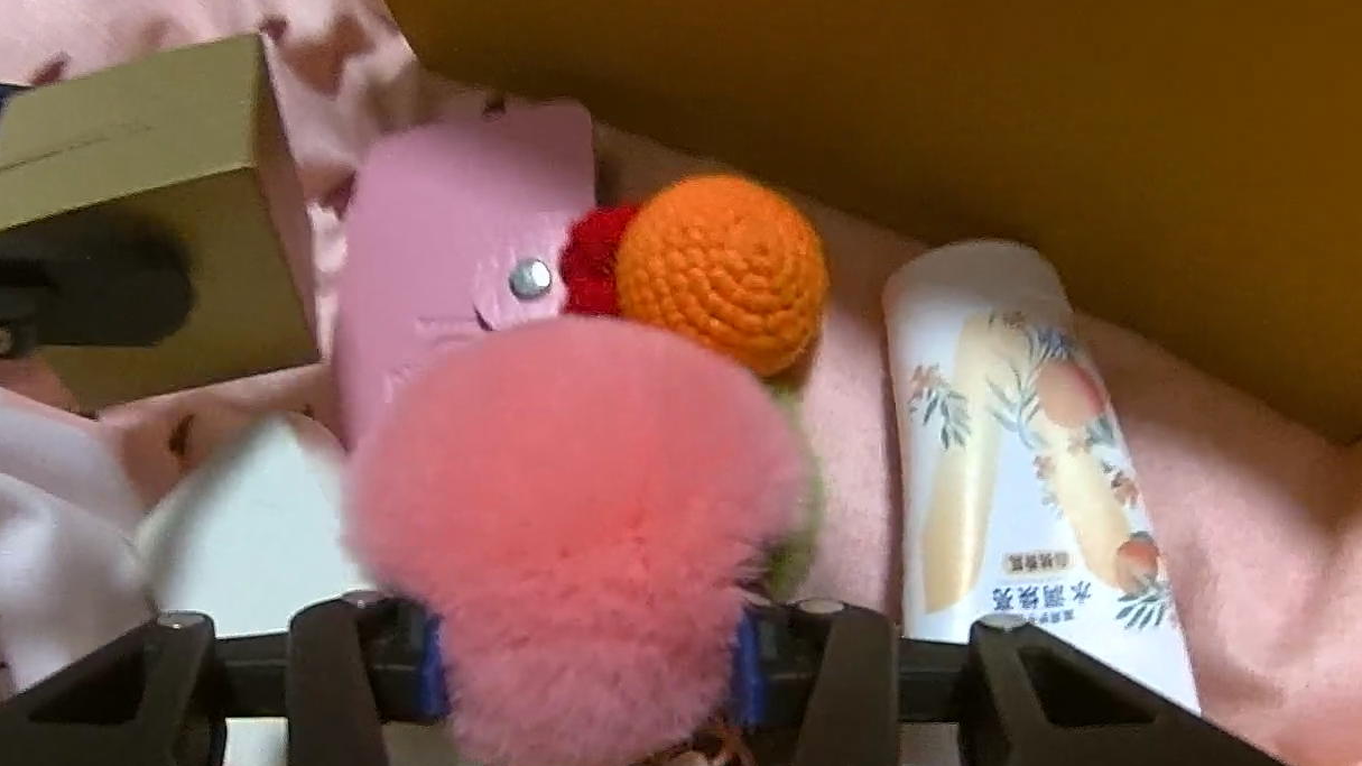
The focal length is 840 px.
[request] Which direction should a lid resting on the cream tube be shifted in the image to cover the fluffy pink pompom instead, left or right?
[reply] Left.
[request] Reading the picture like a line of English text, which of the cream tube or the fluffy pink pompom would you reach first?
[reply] The fluffy pink pompom.
